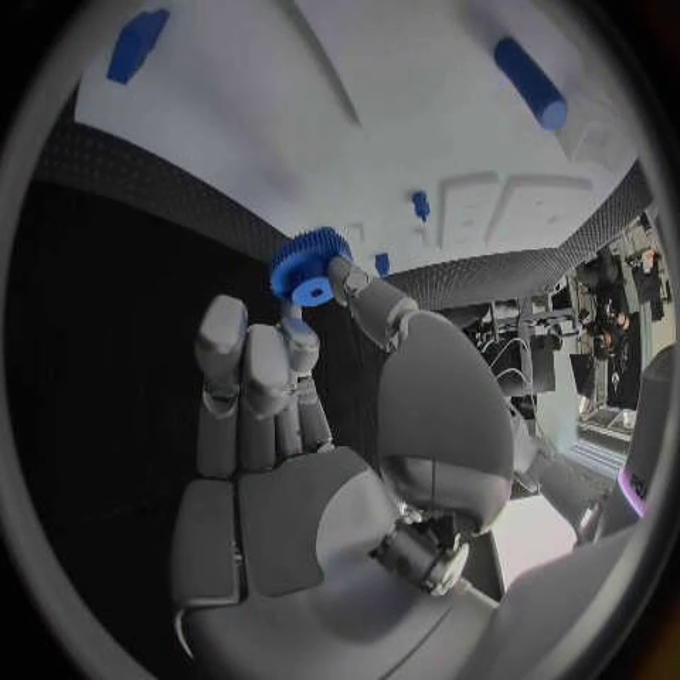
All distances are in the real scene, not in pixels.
The segment joining the point at (378, 156) and the point at (303, 197) has a length of 0.068 metres.
Between the point at (332, 216) and the point at (201, 162), the distance is 0.122 metres.
Between the point at (303, 197) and the point at (378, 156), the one closer to the camera is the point at (378, 156).
Along the camera's viewing axis, the point at (451, 204) is 0.140 metres out.
Relative to the camera, the point at (201, 162) sits at a depth of 0.090 metres.
The depth of the point at (332, 216) exceeds that of the point at (320, 159) by 0.062 metres.
From the lens, the point at (435, 196) is about 0.141 metres away.
Going straight from the point at (320, 159) to the point at (451, 204) covers 0.121 metres.
